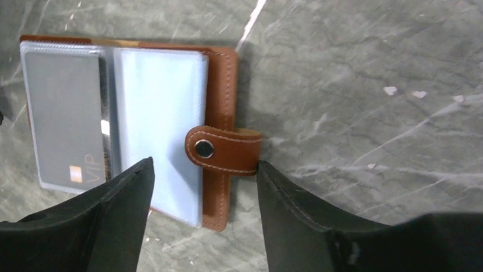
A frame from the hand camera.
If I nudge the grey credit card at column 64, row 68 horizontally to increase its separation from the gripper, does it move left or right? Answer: left
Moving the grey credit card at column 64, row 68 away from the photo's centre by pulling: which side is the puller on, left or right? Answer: left
